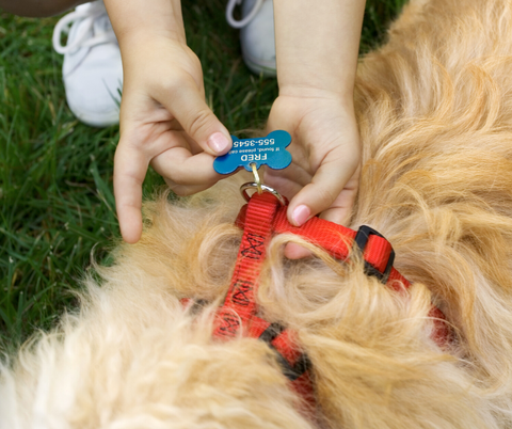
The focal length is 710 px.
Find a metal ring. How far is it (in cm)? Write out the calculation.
Pixel: (264, 189)
Edges: (240, 187), (284, 197)
Apparent size = √((284 − 240)² + (197 − 187)²) = 45 px
True size ≈ 2.2 cm
Depth = focal length × true size ÷ apparent size = 710 × 2.2 ÷ 45 = 34.7 cm
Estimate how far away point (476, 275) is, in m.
0.323
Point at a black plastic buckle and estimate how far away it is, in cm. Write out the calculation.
Pixel: (362, 245)
Edges: (361, 225), (386, 282)
Apparent size = √((386 − 361)² + (282 − 225)²) = 62 px
True size ≈ 2.8 cm
Depth = focal length × true size ÷ apparent size = 710 × 2.8 ÷ 62 = 32.1 cm
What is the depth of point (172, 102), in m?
0.365
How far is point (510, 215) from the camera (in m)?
0.336
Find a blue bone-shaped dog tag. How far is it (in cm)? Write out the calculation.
Pixel: (256, 153)
Edges: (213, 163), (290, 142)
Apparent size = √((290 − 213)² + (163 − 142)²) = 80 px
True size ≈ 3.9 cm
Depth = focal length × true size ÷ apparent size = 710 × 3.9 ÷ 80 = 34.6 cm
